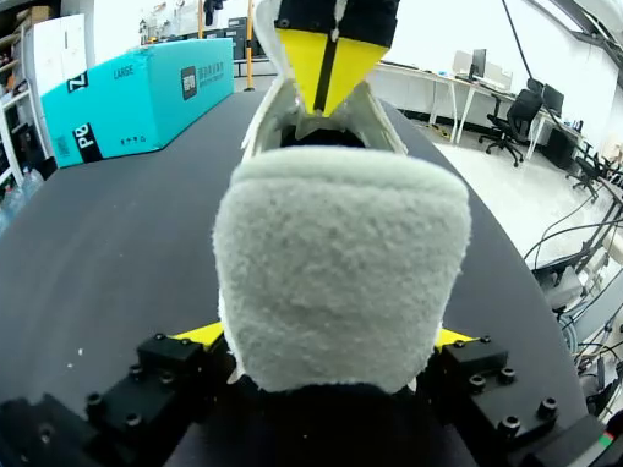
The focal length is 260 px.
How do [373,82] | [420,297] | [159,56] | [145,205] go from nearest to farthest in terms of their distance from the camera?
1. [420,297]
2. [145,205]
3. [159,56]
4. [373,82]

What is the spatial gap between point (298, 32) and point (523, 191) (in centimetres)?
268.7

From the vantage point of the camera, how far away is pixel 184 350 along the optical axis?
7.0cm

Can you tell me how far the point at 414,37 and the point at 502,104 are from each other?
151.2 cm

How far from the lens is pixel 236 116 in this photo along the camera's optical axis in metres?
0.42

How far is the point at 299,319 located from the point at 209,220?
16.9cm

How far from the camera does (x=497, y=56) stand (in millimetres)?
2215

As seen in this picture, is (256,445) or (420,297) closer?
(420,297)

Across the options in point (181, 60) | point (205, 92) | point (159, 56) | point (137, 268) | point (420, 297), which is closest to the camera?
point (420, 297)

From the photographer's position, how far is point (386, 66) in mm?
2058

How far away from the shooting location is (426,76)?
6.852ft

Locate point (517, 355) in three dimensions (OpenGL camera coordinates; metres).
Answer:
(0.132, -0.080, -0.113)

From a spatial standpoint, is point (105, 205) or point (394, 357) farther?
point (105, 205)

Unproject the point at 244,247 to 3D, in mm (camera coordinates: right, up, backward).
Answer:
(-14, -3, -51)

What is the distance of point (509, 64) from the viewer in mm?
2242

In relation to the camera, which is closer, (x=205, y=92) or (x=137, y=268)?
(x=137, y=268)

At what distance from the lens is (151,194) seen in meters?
0.23

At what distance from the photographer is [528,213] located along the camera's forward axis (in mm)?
1554

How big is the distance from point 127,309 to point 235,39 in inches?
111.31

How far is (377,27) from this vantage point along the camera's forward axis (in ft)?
0.23

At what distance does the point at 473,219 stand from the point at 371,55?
7.94 inches

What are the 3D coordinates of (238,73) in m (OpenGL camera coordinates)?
(-0.904, 1.909, -2.575)

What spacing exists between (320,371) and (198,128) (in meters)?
0.42
